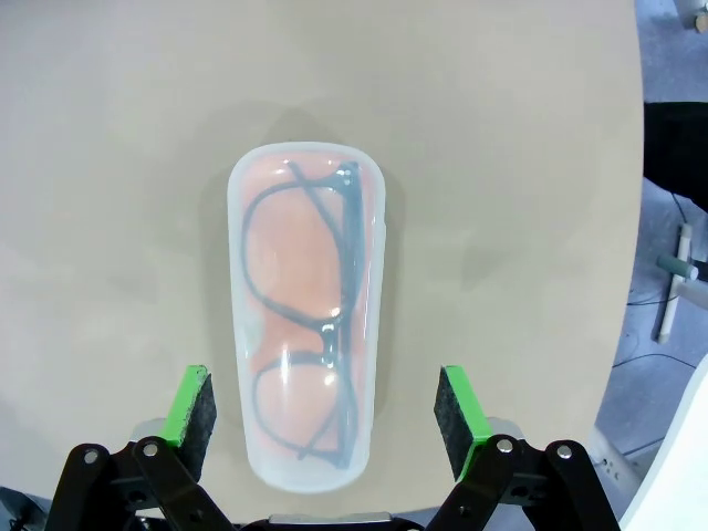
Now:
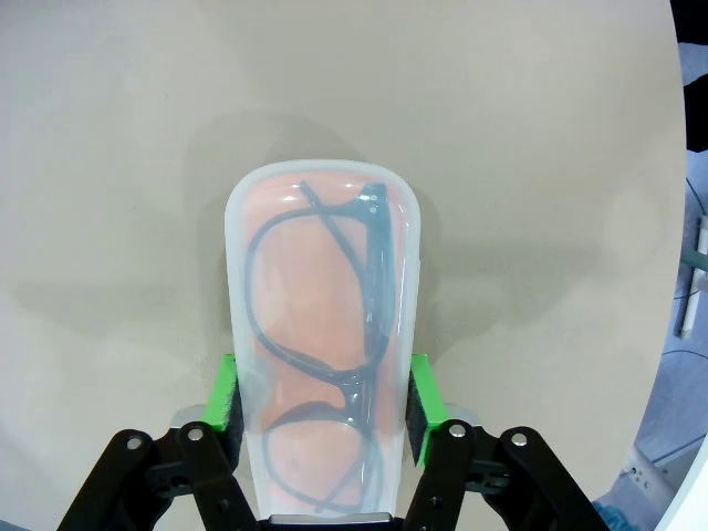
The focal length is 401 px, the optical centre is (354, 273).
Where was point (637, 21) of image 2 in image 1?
[601, 33]
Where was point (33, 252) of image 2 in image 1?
[48, 221]
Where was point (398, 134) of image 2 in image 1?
[378, 128]
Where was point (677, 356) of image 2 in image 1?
[654, 360]
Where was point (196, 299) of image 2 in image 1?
[197, 265]
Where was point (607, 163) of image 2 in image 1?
[565, 159]
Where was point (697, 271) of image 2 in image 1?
[676, 277]
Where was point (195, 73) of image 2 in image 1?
[206, 69]
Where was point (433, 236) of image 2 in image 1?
[405, 216]
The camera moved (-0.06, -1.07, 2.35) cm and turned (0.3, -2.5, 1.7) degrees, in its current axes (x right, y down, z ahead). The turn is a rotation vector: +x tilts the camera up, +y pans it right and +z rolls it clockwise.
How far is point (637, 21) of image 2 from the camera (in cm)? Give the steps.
Match in image 1: (601, 33)
Lens distortion: too large to triangulate
Depth by eye ≈ 12.7 cm
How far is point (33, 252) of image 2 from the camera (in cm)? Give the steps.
Match in image 1: (48, 221)
Lens distortion: too large to triangulate
Depth by eye ≈ 13.7 cm
